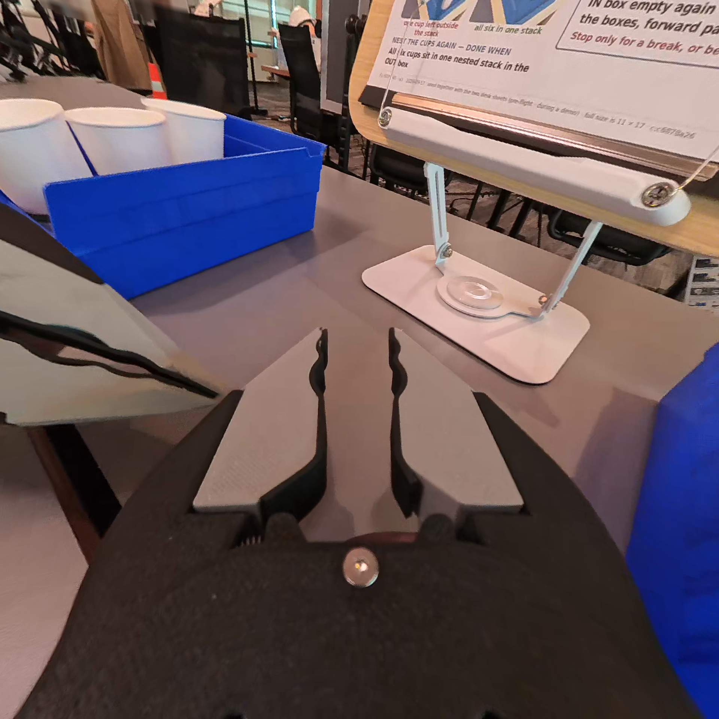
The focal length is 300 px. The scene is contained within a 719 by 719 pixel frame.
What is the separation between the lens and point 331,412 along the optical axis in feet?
0.72

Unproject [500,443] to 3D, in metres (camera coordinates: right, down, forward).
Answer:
(0.036, 0.021, 0.077)

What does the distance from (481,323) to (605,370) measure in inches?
4.70

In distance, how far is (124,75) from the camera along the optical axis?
3104mm

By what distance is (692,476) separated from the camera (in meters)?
0.15

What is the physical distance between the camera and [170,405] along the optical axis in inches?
5.08

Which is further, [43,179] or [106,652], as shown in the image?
[43,179]

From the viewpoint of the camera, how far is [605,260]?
7.860ft

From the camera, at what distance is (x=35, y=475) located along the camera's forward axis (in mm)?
169

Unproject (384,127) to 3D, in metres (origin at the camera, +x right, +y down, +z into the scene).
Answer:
(0.020, -0.184, 0.239)

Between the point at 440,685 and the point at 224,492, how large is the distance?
49mm

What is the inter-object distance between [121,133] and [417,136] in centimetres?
28.3

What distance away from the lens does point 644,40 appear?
0.16m

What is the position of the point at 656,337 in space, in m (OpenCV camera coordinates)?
(0.328, -0.024, 0.333)

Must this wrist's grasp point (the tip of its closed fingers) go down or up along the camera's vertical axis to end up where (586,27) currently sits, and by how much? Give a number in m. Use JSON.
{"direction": "up", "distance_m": 0.175}

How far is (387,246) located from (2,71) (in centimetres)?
146.6

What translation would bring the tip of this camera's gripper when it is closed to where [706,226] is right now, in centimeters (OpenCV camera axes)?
(18.0, -5.4, 0.4)

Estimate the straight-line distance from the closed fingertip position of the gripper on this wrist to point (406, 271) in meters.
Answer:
0.24

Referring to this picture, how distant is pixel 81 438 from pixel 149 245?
17.0 cm

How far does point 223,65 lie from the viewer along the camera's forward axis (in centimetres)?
157.7

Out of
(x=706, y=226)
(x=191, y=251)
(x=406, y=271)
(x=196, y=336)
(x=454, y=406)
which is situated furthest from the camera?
(x=406, y=271)

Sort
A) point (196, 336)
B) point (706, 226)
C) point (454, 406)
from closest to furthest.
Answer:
point (454, 406), point (706, 226), point (196, 336)

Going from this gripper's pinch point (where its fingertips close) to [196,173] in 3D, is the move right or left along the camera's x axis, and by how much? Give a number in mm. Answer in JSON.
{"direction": "left", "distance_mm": 142}

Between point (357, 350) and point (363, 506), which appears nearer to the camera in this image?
point (363, 506)

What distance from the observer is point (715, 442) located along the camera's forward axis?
0.15m

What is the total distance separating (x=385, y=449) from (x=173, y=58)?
238.3 centimetres

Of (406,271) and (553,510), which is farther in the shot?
(406,271)
